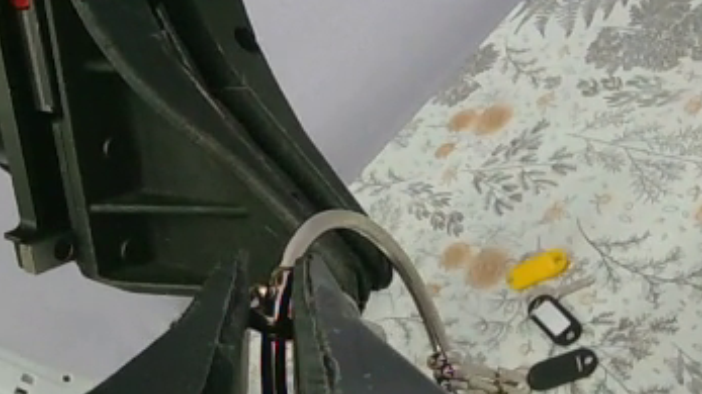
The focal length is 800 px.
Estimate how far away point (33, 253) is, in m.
0.225
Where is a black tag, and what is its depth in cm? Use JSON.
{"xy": [547, 314], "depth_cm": 55.0}
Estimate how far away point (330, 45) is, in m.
0.866
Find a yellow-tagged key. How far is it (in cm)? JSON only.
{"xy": [543, 265], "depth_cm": 58.2}
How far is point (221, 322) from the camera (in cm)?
10.8
